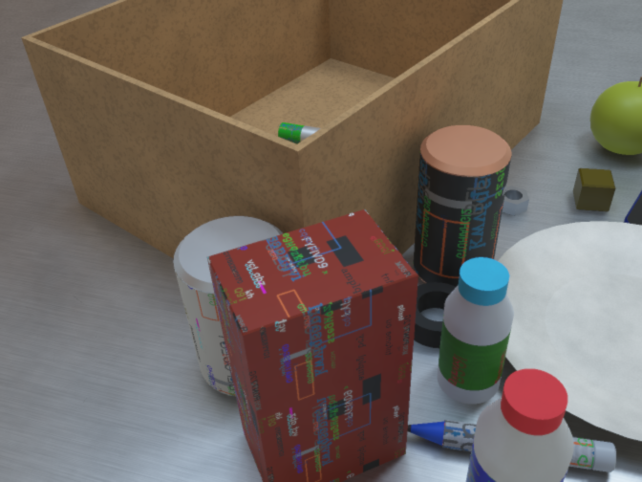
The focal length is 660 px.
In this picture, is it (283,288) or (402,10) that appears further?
(402,10)

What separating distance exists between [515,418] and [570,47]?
70.7 centimetres

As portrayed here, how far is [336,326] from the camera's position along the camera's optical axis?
0.32 m

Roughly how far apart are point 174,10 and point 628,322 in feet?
1.64

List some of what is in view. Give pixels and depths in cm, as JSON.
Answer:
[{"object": "bottle", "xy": [524, 432], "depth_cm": 31.4}, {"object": "plate", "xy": [640, 331], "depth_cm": 49.0}, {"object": "can", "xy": [459, 200], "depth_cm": 47.2}]

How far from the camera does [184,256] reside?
1.368 ft

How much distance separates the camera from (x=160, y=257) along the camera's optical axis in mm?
586

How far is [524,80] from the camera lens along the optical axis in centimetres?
64.6

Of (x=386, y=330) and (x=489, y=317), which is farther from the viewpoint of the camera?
(x=489, y=317)

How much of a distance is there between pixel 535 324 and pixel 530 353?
3.6 centimetres

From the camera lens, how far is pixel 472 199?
1.543 feet

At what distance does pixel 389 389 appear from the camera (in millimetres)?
373

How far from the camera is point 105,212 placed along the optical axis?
62.6 cm

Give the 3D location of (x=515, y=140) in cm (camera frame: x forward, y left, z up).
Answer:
(69.3, -20.6, 10.7)

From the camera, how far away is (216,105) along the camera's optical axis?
74.4 centimetres

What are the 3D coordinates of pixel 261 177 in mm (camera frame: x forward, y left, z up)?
(433, 39, 42)

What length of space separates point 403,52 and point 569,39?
26.7 centimetres
